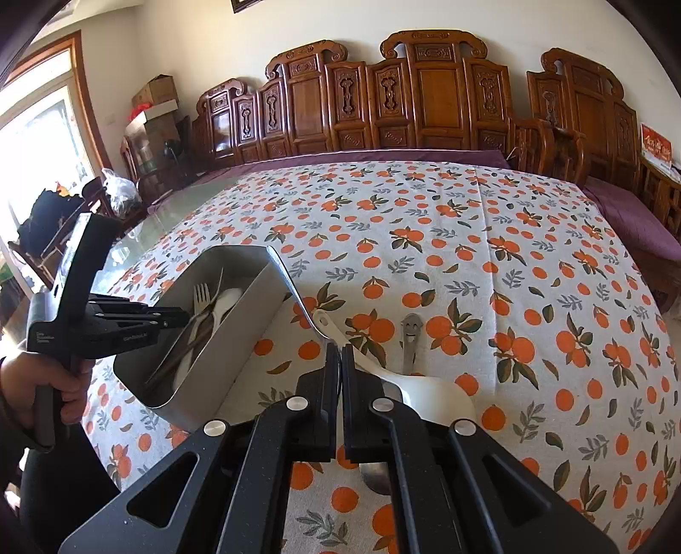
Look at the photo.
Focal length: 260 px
1. Looking at this photo, what's the depth of the spot at column 178, row 346? Reply in plain English.
The distance from the camera to the spot at column 178, row 346 comes out to 25.8 centimeters.
2. What depth would a depth sensor at the camera report for the spot at column 266, row 342? Reply in plain English.
The spot at column 266, row 342 appears at a camera distance of 25.4 centimeters.
3. Camera distance of the spot at column 409, row 346? Reply in plain English.
From the lens, the spot at column 409, row 346 is about 22.2 centimeters away.
4. Estimate how far from the lens the spot at column 422, row 270 is. Reply in plain English.
The spot at column 422, row 270 appears at a camera distance of 29.0 centimeters.
5. What depth would a depth sensor at the camera report for the spot at column 332, row 511? Reply in plain English.
From the lens, the spot at column 332, row 511 is about 13.0 centimeters away.
